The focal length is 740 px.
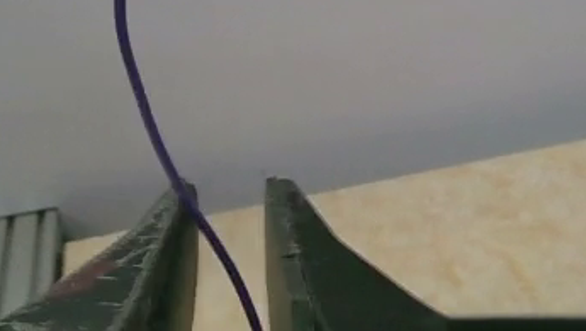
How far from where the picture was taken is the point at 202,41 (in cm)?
65.2

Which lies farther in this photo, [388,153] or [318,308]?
[388,153]

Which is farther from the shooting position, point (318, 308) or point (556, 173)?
point (556, 173)

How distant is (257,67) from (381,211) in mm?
177

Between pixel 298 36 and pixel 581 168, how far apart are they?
304 mm

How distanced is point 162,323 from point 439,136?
0.72m

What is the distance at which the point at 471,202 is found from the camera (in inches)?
27.52

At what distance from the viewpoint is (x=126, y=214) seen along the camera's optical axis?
2.458ft

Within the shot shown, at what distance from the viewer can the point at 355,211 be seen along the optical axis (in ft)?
2.30

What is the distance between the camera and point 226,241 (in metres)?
0.68

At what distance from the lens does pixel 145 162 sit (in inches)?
28.22

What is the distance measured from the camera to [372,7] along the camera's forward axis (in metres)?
0.67

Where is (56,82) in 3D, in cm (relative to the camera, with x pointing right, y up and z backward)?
(-21.2, 7.5, -64.4)

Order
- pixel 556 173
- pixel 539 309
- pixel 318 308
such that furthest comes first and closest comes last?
pixel 556 173 → pixel 539 309 → pixel 318 308

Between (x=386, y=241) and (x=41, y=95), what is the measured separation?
33.5 cm

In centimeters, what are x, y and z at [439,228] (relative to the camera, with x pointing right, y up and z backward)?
(13.0, -5.5, -67.5)

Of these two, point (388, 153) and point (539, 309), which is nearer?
point (539, 309)

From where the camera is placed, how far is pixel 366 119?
0.74 metres

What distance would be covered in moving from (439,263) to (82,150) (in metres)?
0.34

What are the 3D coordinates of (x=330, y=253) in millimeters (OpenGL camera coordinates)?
(5, -12, -104)

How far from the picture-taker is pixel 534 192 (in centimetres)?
70.4

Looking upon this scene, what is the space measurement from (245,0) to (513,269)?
322mm

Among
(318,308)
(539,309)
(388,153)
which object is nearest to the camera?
(318,308)
